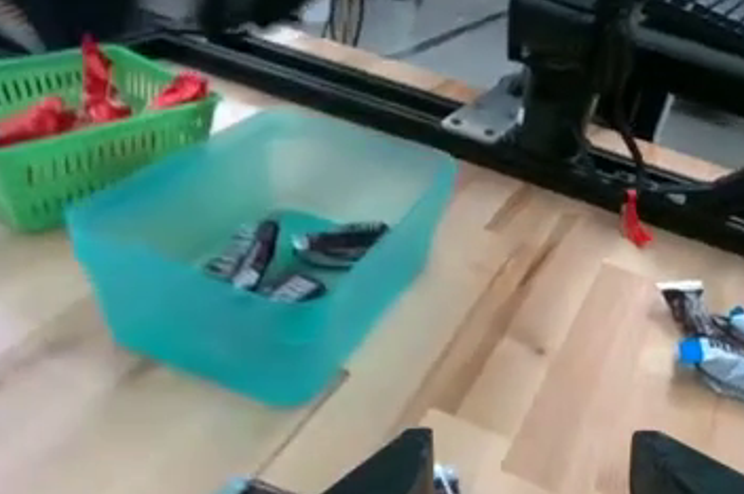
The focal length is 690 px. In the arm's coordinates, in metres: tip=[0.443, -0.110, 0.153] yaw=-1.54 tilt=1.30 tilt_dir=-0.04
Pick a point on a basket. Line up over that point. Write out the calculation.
Basket: at (24, 182)
Going straight down, the gripper lands: below the image
Error right in the image ≈ -0.226 m
Error up in the image ≈ 0.260 m
Image right, in the arm's axes = (cos(yaw), sin(yaw)) = (cos(-1.54), sin(-1.54)) = (0.031, -1.000)
Image up, in the arm's axes = (-sin(yaw), cos(yaw)) = (1.000, 0.031)
Move = error right × image right + error up × image up = -0.226 × (0.031, -1.000) + 0.260 × (1.000, 0.031) = (0.253, 0.234) m
New position = tip + move = (0.443, -0.110) + (0.253, 0.234) = (0.696, 0.124) m
Distance to move = √(0.253² + 0.234²) = 0.345 m
Lined up before moving (within 0.02 m)? 0.345 ≥ 0.02, so no
